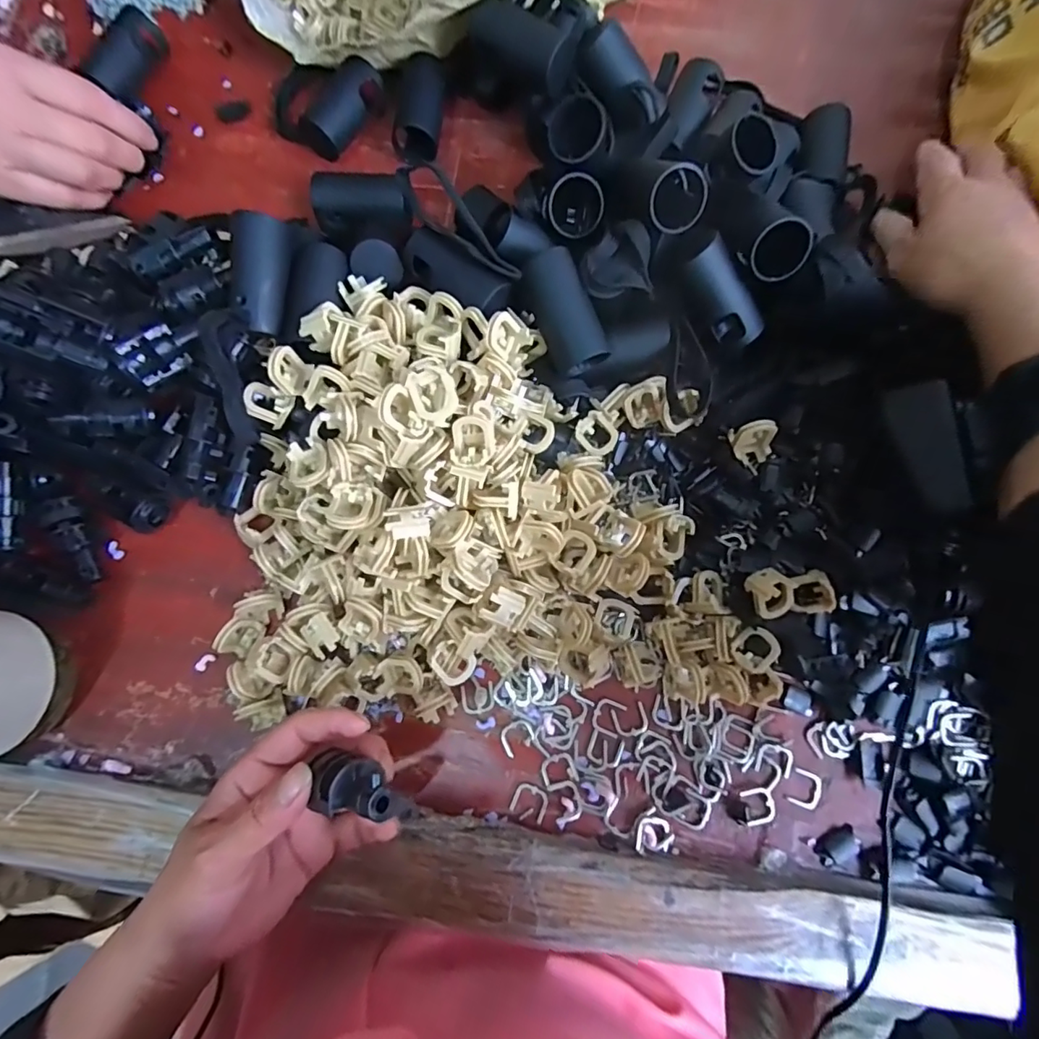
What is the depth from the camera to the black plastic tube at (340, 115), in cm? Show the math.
Edges: (371, 65), (312, 149)
Physical size across the line of sight ≈ 7.2 cm
Size in the image = √((371 - 312)² + (149 - 65)²) = 103 px
Focal length ≈ 510 px
Distance = focal length × physical size / size in the image = 510 × 7.2 / 103 = 35.7 cm
